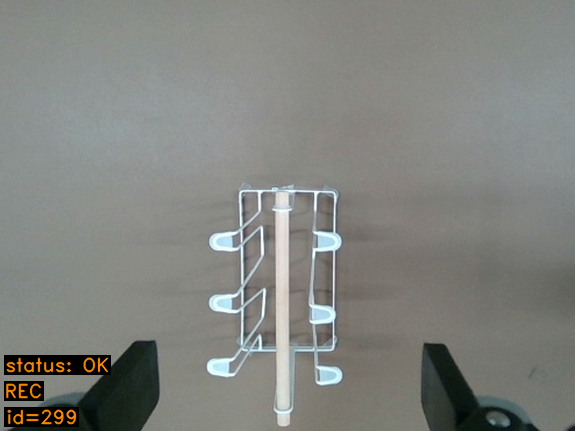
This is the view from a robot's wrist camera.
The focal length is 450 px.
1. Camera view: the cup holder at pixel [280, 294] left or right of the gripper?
Left
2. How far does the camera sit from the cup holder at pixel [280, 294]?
About 46.1 cm
